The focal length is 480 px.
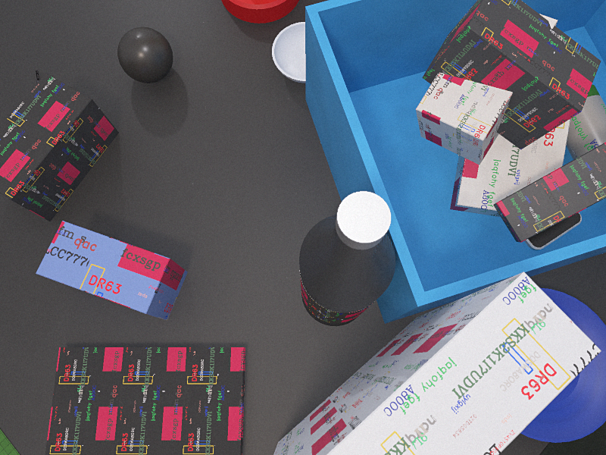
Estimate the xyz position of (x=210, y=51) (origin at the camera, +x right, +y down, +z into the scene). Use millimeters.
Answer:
(-124, -236, 649)

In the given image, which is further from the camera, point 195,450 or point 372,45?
point 372,45

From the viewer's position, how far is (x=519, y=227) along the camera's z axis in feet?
1.530

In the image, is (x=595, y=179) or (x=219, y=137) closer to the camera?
(x=595, y=179)

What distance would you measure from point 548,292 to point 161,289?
42.1 cm

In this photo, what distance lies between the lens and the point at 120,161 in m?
0.607

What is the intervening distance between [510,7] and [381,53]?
16.9cm

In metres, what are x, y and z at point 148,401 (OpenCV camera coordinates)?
(-0.165, 0.185, 0.514)

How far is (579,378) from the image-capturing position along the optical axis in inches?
20.81

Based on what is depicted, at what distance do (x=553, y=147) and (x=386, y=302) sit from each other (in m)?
0.236

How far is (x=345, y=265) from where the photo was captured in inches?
12.92

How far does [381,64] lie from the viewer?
1.921ft

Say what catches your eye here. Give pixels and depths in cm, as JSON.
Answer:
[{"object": "bottle", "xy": [347, 260], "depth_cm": 31.5}, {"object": "ball", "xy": [145, 54], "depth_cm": 57.9}, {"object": "box", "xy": [519, 66], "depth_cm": 40.5}]

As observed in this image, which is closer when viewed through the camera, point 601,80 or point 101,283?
point 101,283

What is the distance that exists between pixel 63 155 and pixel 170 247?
157mm

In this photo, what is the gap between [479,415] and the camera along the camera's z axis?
25.8 cm

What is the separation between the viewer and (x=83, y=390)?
20.36 inches

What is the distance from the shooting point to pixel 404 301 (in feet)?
1.400
